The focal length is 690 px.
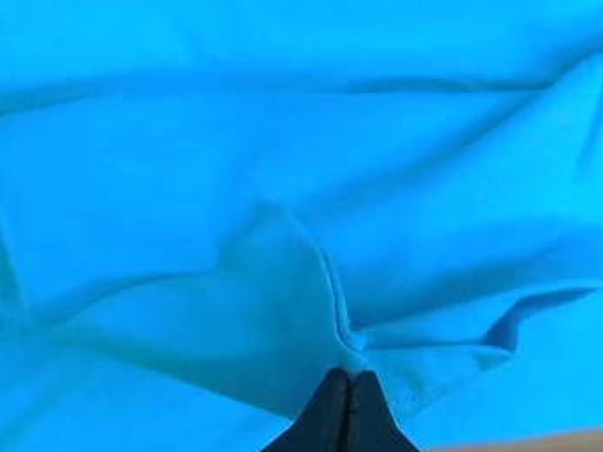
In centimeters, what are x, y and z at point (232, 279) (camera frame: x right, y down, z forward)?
(-1.9, 1.5, 19.9)

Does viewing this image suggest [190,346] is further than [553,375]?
No

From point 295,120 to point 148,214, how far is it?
0.160 ft

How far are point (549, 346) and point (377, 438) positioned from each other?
0.16 metres

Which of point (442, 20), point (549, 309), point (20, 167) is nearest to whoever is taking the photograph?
point (20, 167)

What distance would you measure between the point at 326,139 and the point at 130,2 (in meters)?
0.06

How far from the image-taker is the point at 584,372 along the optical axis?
244 mm

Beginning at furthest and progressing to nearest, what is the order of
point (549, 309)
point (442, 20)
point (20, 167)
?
point (549, 309)
point (442, 20)
point (20, 167)

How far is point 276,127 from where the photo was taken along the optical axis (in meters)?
0.20

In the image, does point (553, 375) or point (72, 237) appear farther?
point (553, 375)

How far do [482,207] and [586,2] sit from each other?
0.07m

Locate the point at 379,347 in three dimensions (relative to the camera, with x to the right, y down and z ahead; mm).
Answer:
(24, 37, 204)

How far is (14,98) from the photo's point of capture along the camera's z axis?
0.19m

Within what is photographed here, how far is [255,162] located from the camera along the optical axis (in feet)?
0.65

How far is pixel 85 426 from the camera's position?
0.672 feet

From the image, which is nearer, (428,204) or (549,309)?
(428,204)

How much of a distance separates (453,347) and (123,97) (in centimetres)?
12.0

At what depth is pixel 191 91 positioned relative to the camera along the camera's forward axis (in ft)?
0.64

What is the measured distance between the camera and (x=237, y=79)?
19.8 centimetres

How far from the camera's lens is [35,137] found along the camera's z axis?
186mm

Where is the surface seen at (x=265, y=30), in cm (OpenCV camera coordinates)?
(-0.9, -5.3, 19.7)

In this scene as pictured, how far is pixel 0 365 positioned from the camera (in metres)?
0.20

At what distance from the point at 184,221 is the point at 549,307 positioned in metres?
0.12
